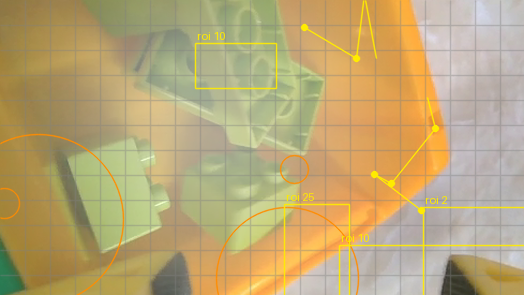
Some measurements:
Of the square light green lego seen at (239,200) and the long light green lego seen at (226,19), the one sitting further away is the square light green lego.
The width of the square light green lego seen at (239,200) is 0.036 m.
